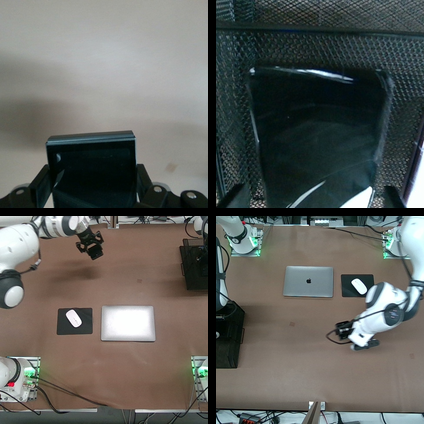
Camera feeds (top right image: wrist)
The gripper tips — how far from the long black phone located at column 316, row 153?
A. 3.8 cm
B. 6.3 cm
A

